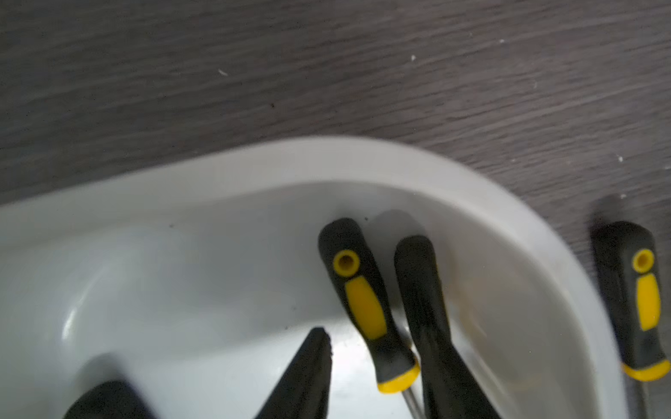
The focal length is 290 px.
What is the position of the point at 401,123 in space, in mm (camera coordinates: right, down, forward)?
(23, -28, 96)

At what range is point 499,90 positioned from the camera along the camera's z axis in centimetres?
9.3

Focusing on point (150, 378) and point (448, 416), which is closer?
point (448, 416)

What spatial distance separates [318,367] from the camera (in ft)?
0.272

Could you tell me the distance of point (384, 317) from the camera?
92mm

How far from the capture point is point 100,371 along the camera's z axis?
4.50 inches

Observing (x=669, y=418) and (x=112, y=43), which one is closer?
(x=112, y=43)

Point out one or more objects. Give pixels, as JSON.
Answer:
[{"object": "storage box", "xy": [352, 159]}]

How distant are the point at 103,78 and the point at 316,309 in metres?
0.099

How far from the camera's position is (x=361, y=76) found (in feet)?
0.307

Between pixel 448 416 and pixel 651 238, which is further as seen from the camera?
pixel 651 238

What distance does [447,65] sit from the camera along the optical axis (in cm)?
9.2

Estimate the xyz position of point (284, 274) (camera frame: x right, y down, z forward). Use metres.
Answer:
(-0.017, 0.021, 0.105)

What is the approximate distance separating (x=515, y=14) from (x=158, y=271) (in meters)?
0.146

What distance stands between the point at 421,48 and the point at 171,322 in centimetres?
12.2

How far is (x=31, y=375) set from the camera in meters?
0.107

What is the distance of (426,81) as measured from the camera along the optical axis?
93 millimetres

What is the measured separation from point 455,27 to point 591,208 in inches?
3.28
